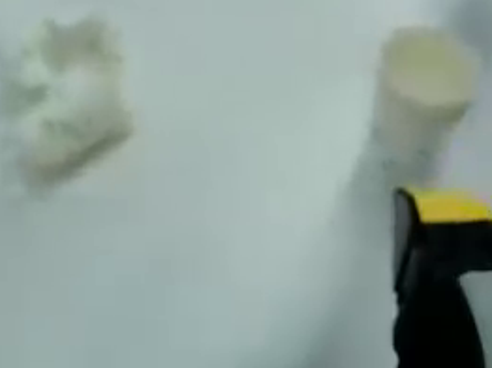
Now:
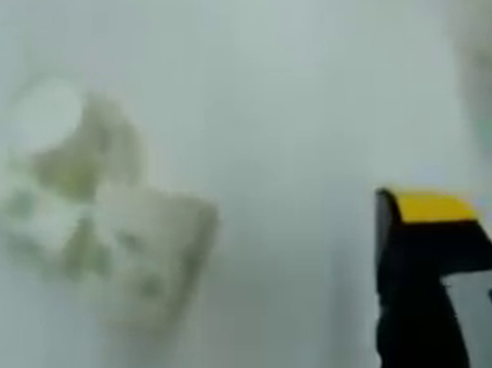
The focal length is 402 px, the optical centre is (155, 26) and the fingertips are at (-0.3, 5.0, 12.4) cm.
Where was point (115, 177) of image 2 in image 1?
[84, 67]
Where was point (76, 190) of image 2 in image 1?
[58, 65]
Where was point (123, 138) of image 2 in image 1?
[106, 55]
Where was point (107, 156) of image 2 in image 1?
[89, 57]
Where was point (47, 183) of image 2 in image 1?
[46, 54]
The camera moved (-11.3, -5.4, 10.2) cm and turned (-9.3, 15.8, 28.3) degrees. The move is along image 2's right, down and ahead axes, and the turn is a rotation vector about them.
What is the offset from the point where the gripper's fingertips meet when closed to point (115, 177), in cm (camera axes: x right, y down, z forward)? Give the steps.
In image 1: (84, 67)
Lens distortion: small
Corrected for the turn = (84, 67) rotated by (9.3, -15.8, -28.3) degrees = (-19, 64)
Shift in x = -19 - 115 = -134 px
Pixels from centre = -19 - 155 = -174 px
Depth = (focal length * move right - pixels from centre * move ahead) / shift = (402 * (-11.3) - (-174) * 10.2) / (-134) = (-4542.6 - (-1774.8)) / (-134) = -2767.8 / (-134) = 20.7 cm
Right of the camera ~ -2.2 cm
Down from the camera ~ 8.2 cm
From the fingertips = (right, down, depth) - fingertips = (-2.2, 8.2, 20.7) - (-0.3, 5.0, 12.4) = (-1.9, 3.2, 8.3) cm
Between the fingers? no
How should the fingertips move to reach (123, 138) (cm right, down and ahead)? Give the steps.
In image 1: (106, 55)
Lens distortion: small
Corrected for the turn = (106, 55) rotated by (9.3, -15.8, -28.3) degrees = (-3, 41)
Shift in x = -3 - 123 = -126 px
Pixels from centre = -3 - 155 = -158 px
Depth = (focal length * move right - pixels from centre * move ahead) / shift = (402 * (-11.3) - (-158) * 10.2) / (-126) = (-4542.6 - (-1611.6)) / (-126) = -2931 / (-126) = 23.3 cm
Right of the camera ~ -2.0 cm
Down from the camera ~ 6.7 cm
From the fingertips = (right, down, depth) - fingertips = (-2.0, 6.7, 23.3) - (-0.3, 5.0, 12.4) = (-1.7, 1.7, 10.9) cm
Between the fingers? no
